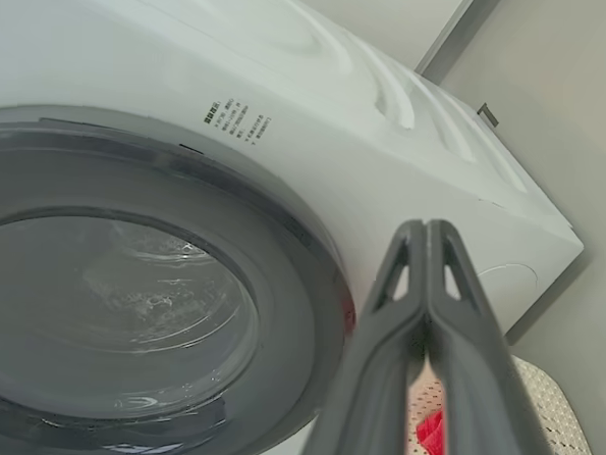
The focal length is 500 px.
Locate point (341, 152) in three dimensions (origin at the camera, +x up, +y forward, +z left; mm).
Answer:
(67, 444, -34)

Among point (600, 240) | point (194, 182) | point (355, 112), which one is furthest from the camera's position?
point (600, 240)

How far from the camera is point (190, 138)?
0.448 meters

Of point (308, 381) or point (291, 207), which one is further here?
point (308, 381)

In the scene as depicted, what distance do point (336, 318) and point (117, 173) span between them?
0.229 meters

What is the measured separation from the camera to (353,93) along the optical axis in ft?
1.782

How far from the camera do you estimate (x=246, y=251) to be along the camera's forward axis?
0.473 m

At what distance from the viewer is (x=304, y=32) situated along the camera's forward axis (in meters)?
0.660

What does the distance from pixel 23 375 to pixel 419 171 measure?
0.479 meters

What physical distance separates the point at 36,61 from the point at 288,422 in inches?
16.44

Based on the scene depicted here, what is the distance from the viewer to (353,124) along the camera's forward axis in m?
0.456

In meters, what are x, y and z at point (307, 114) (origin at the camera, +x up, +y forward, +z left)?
(0.096, 0.428, -0.004)

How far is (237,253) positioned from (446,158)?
240 millimetres

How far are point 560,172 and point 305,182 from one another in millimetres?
458

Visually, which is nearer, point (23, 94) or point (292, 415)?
point (23, 94)

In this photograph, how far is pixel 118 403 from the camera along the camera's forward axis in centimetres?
64.0

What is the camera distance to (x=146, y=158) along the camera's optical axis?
1.318 ft

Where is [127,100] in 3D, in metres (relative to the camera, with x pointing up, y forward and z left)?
(0.102, 0.430, 0.137)

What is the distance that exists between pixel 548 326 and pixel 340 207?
0.348 meters

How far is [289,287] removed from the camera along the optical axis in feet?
1.586

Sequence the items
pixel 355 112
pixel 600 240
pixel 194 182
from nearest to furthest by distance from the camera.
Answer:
1. pixel 194 182
2. pixel 355 112
3. pixel 600 240

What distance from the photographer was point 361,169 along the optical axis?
0.452 meters

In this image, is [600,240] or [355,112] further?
[600,240]
